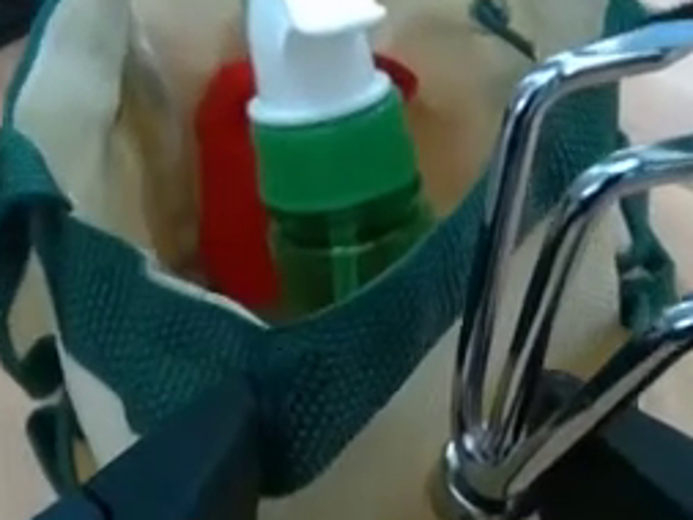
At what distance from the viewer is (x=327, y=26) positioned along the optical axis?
135 millimetres

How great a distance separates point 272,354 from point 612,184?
0.137 feet

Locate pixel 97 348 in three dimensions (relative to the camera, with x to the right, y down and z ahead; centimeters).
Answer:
(-3.3, 1.2, 11.7)

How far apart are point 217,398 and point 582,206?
4.3 centimetres

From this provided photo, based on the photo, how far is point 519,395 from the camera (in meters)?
0.10

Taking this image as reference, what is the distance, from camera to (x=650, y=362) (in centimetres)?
8.7

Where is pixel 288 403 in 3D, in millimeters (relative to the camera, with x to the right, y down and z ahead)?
(-7, 16, 101)

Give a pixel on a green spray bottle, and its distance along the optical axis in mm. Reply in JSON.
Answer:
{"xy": [332, 165], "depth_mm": 146}

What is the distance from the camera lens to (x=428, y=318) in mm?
105

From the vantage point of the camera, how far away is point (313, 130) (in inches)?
5.71

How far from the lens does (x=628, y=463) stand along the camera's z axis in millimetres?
82

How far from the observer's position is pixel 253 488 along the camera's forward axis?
0.316 feet

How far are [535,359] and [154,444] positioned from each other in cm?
4.0

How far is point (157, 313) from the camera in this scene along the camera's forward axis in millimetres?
112

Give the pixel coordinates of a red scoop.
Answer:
(228, 165)
